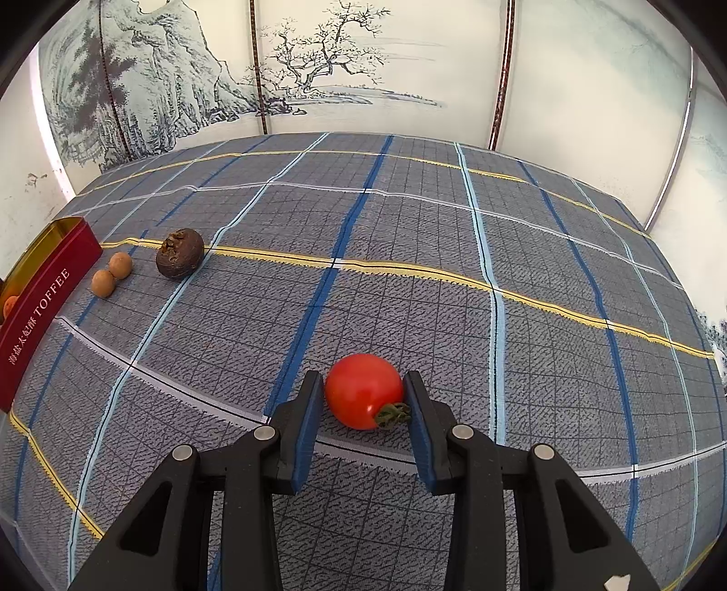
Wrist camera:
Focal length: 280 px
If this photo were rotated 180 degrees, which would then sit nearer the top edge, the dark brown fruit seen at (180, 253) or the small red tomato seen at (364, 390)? The small red tomato
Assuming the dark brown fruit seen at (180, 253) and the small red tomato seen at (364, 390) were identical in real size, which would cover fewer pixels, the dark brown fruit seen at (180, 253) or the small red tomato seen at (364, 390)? The dark brown fruit
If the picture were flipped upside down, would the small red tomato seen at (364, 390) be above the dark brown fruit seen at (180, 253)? Yes
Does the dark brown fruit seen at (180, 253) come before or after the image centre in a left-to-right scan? Before
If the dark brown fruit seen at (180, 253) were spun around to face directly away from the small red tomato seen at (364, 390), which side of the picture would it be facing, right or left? Left
